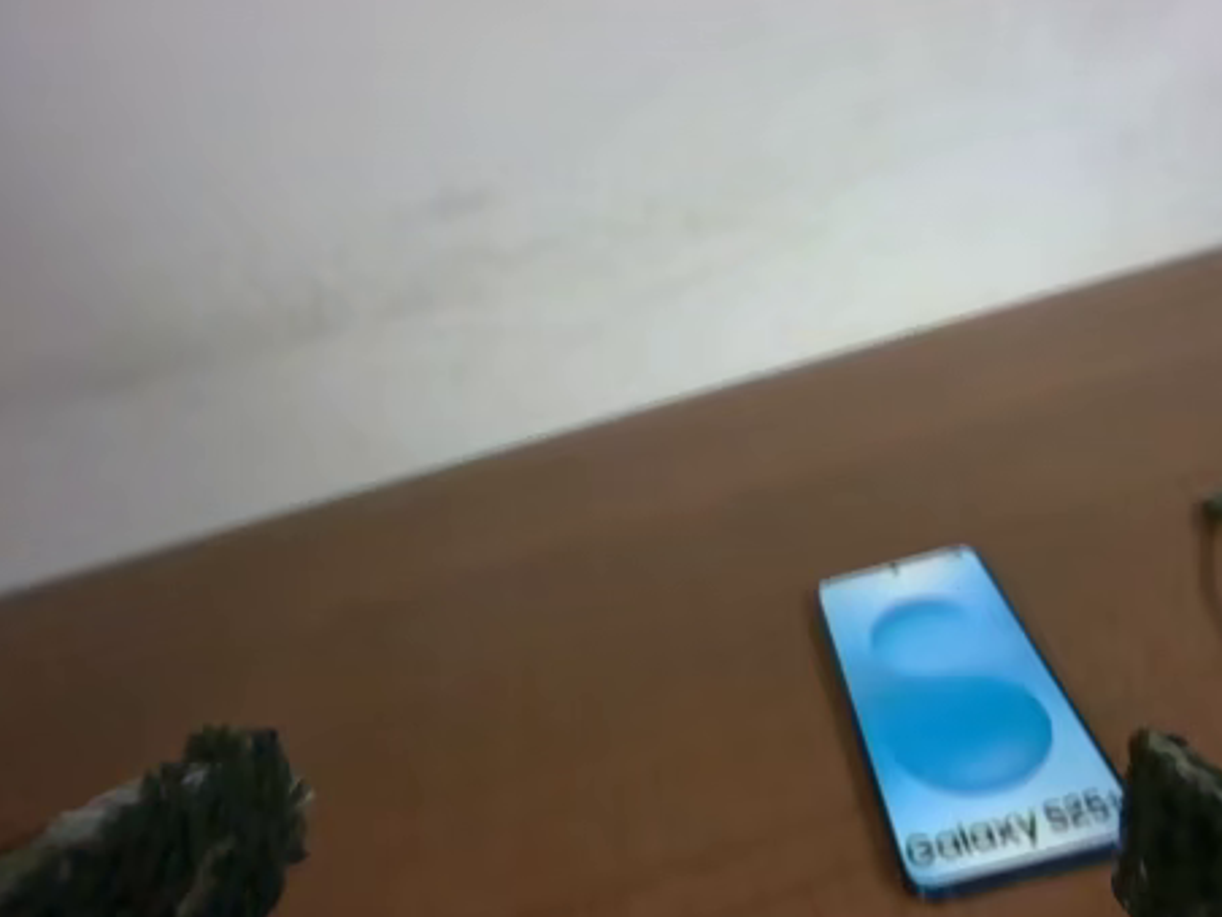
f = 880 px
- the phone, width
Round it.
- roughly 0.07 meters
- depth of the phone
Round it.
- roughly 0.28 meters
